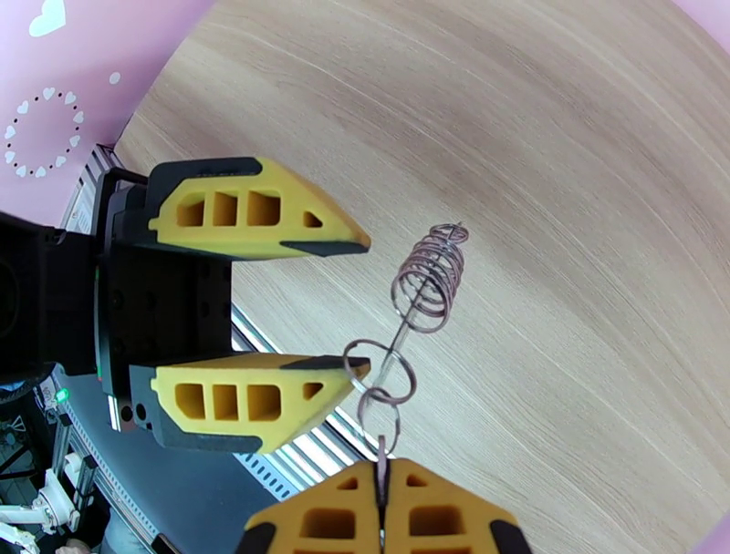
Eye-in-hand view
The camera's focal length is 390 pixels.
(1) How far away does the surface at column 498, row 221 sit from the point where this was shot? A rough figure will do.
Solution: Roughly 14 inches
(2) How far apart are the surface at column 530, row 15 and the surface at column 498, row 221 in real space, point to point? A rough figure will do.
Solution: Roughly 10 inches
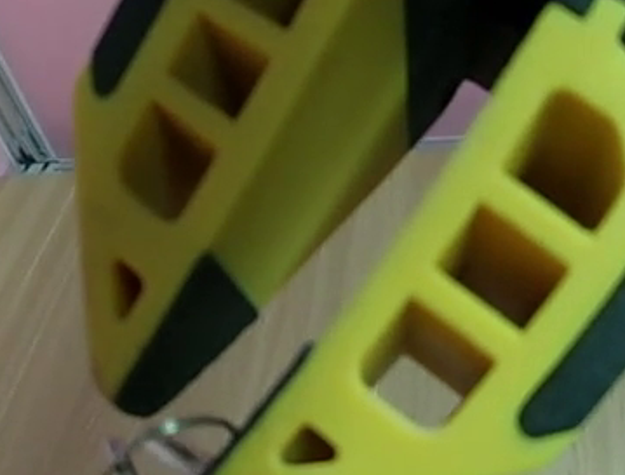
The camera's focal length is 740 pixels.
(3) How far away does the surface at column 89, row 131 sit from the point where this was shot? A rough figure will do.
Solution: Roughly 3 inches
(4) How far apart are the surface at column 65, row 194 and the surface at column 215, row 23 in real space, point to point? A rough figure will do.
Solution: Roughly 28 inches
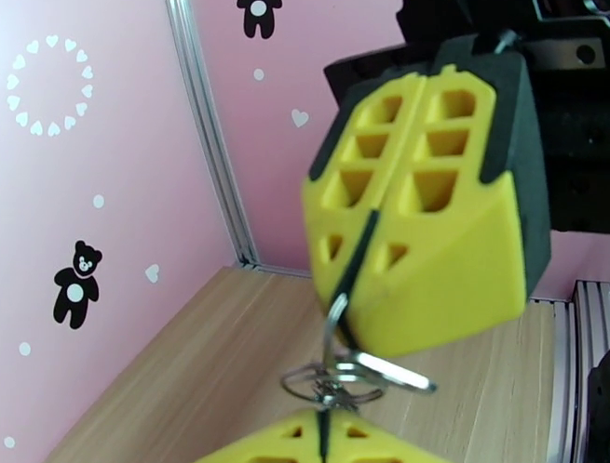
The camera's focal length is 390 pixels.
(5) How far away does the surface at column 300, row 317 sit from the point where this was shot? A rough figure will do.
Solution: Roughly 27 inches
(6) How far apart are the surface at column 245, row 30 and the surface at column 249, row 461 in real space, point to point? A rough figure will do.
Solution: Roughly 29 inches
